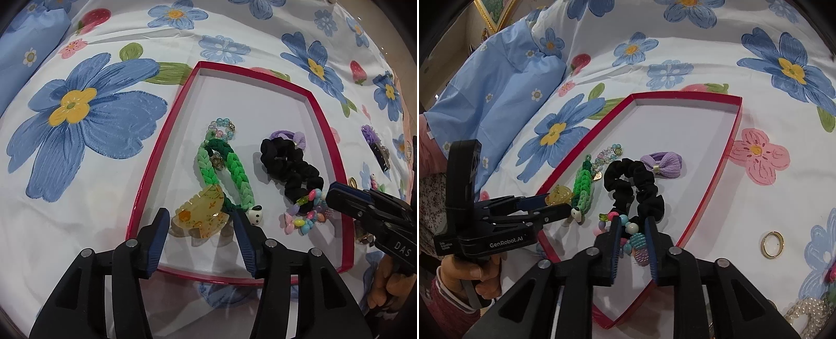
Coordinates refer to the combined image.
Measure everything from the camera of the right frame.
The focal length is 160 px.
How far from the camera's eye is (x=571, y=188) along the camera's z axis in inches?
9.00

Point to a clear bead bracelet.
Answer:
(610, 154)

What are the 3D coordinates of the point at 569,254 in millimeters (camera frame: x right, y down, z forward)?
(-71, 88, 164)

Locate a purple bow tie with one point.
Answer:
(665, 161)

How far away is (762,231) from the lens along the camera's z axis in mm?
99

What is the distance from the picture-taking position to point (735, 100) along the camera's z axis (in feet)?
0.54

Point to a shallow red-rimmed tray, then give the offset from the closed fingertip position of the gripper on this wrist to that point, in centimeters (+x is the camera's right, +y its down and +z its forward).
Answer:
(735,122), offset (11.3, -9.8, 1.1)

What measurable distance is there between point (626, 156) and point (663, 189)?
3.19 inches

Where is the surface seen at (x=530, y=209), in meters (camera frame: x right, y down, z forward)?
(-0.142, 0.042, 0.192)

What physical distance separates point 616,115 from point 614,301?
285 mm

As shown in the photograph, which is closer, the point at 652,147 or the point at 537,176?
the point at 652,147

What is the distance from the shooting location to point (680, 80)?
27.1cm

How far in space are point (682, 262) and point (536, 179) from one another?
0.971ft

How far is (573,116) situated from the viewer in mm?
355

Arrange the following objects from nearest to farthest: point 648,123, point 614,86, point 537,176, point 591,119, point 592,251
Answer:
point 592,251 → point 648,123 → point 537,176 → point 591,119 → point 614,86

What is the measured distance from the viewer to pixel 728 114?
0.18 meters

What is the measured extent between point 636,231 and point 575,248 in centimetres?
8.5

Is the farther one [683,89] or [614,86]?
[614,86]

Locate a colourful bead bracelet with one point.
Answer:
[633, 235]

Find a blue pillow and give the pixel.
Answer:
(497,86)

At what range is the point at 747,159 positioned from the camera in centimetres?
14.1

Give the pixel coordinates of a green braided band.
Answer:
[581,188]

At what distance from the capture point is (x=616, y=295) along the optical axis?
11.6 centimetres
